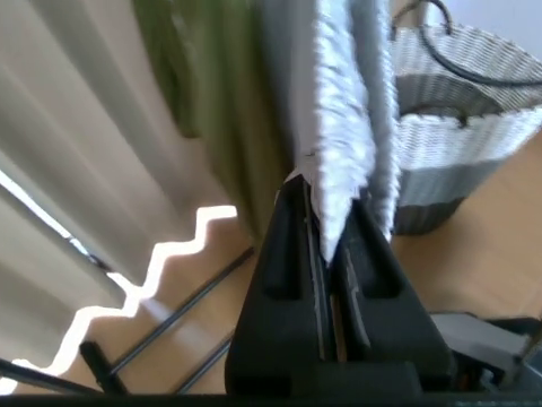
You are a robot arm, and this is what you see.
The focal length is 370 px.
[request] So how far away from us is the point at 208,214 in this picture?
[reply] 43.8 inches
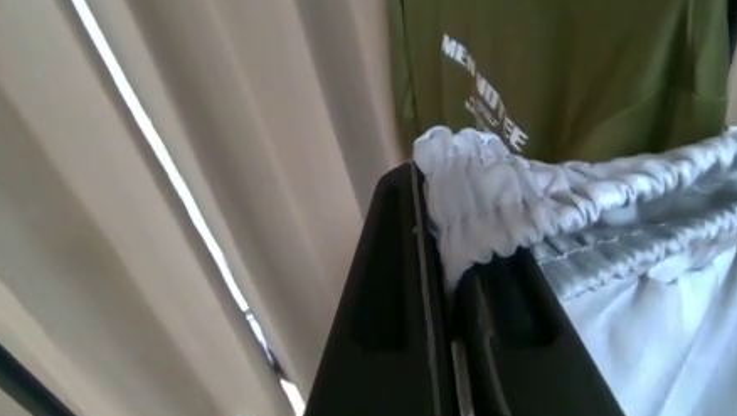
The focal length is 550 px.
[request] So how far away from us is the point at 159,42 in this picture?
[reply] 21.5 inches
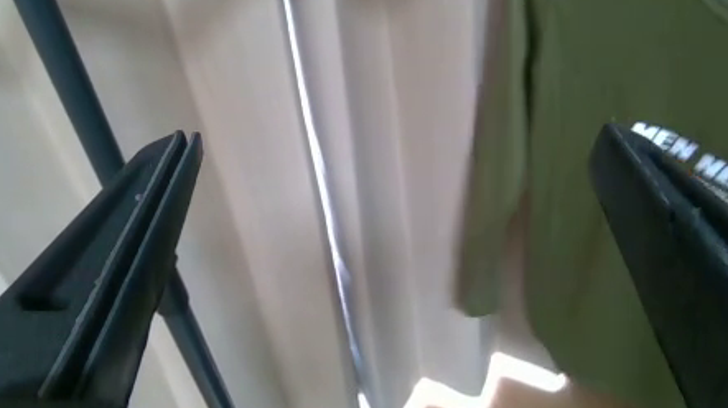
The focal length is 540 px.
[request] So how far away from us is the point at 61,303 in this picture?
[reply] 4.0 inches
